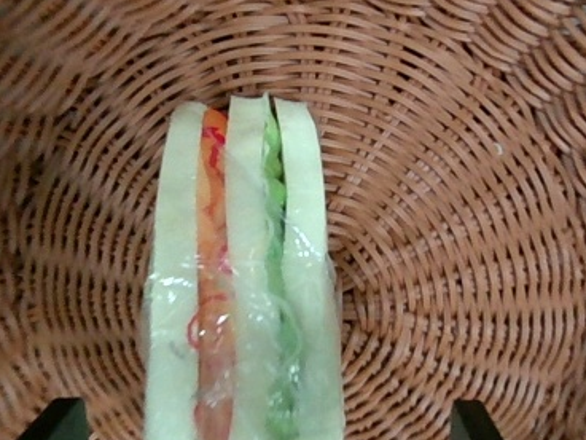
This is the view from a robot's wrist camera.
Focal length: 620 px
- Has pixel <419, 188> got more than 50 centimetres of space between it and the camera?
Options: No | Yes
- No
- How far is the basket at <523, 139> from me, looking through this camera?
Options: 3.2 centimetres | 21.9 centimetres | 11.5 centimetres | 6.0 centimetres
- 21.9 centimetres
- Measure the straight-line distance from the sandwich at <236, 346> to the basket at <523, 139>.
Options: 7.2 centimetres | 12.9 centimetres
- 12.9 centimetres
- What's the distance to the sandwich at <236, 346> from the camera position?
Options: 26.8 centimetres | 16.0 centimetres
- 16.0 centimetres
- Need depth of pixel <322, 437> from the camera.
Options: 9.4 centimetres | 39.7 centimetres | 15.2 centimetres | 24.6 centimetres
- 15.2 centimetres
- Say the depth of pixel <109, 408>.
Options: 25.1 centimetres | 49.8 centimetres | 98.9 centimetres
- 25.1 centimetres
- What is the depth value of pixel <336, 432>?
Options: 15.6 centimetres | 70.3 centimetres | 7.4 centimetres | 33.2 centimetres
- 15.6 centimetres
